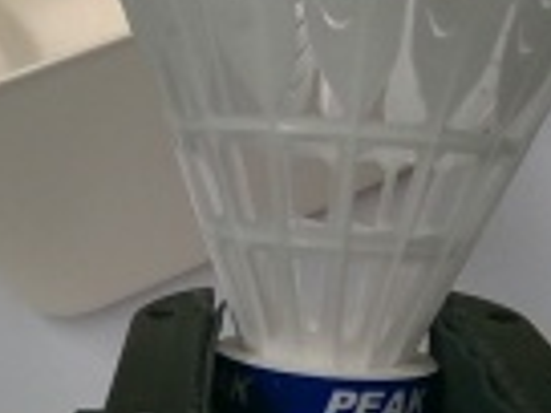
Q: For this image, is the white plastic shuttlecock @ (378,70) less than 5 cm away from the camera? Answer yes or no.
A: no
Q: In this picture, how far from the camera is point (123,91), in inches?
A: 9.5 in
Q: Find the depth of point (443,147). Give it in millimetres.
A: 69 mm
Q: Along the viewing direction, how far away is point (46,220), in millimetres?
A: 275 mm
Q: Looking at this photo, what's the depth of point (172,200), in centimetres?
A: 29.9 cm
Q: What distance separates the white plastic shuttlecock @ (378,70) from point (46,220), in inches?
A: 8.9 in
